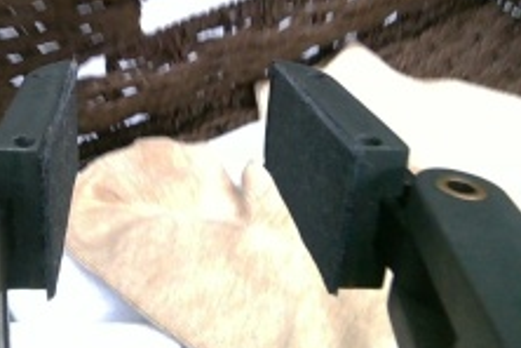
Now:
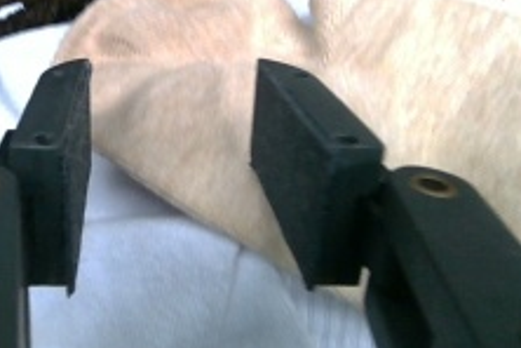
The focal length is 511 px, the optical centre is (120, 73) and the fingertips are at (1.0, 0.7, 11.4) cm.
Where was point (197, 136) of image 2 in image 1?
[159, 266]
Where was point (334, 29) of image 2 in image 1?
[255, 199]
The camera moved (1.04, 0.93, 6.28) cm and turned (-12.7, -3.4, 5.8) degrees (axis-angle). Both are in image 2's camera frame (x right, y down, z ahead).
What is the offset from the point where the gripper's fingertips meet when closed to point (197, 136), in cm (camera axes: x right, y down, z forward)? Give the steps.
In image 1: (159, 266)
Lens distortion: small
With the camera's turn undone = (159, 266) rotated by (12.7, 3.4, -5.8) degrees = (200, 140)
Shift in y = 140 - 136 = 4 px, too small to triangulate
Estimated depth ≈ 11.2 cm
Right of the camera = (x - centre x) · depth / focal length = (197 - 120) · 11.2 / 511 = 1.7 cm
Down from the camera = (y - centre y) · depth / focal length = (136 - 73) · 11.2 / 511 = 1.4 cm
From the fingertips = (right, down, depth) - fingertips = (1.7, 1.4, 11.2) - (1.0, 0.7, 11.4) = (0.7, 0.7, -0.2) cm
Would the fingertips close on that exact spot? yes
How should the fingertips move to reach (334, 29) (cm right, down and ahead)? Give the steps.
In image 1: (255, 199)
Lens distortion: small
With the camera's turn undone = (255, 199) rotated by (12.7, 3.4, -5.8) degrees = (290, 69)
Shift in x = 290 - 334 = -44 px
Pixels from centre = 290 - 120 = 170 px
Depth = (focal length · move right - pixels from centre · move ahead) / shift = (511 · 1.04 - 170 · 6.28) / (-44) = (531.44 - 1067.6) / (-44) = -536.16 / (-44) = 12.2 cm
Right of the camera = (x - centre x) · depth / focal length = (334 - 120) · 12.2 / 511 = 5.1 cm
Down from the camera = (y - centre y) · depth / focal length = (29 - 73) · 12.2 / 511 = -1.1 cm
From the fingertips = (right, down, depth) - fingertips = (5.1, -1.1, 12.2) - (1.0, 0.7, 11.4) = (4.1, -1.8, 0.8) cm
Would the fingertips close on that exact spot? maybe
